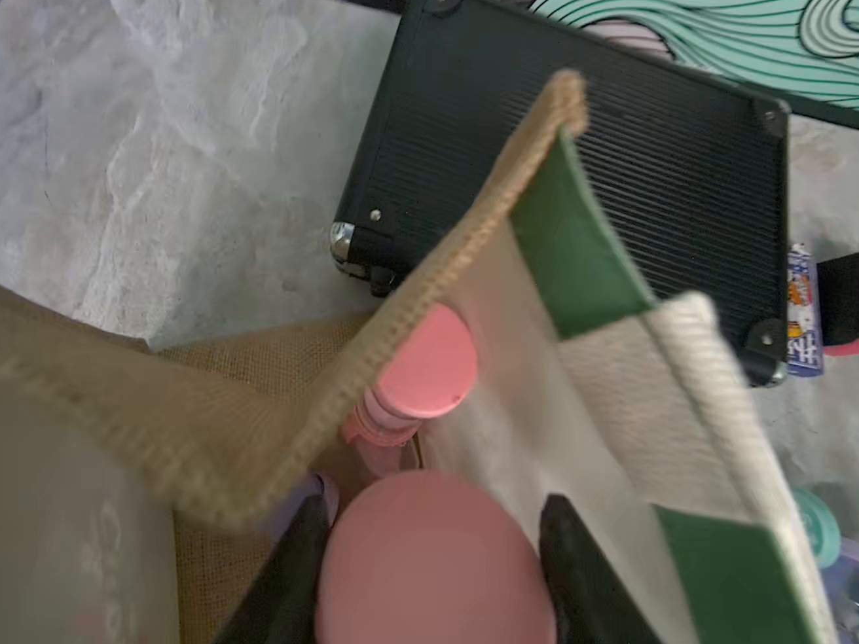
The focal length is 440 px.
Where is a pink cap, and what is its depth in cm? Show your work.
Location: (431, 573)
Edge pixels: (324, 558), (537, 558)
Span in the image = 537 - 324 = 213 px
Real span ≈ 3.8 cm
Distance from the camera = focal length * real span / span in the image = 440 * 3.8 / 213 = 7.8 cm
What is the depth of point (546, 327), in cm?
11.3
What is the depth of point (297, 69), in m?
0.346
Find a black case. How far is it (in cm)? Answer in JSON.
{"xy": [683, 143], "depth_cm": 31.0}
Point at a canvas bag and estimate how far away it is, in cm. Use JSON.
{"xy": [670, 440], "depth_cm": 8.9}
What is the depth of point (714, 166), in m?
0.310
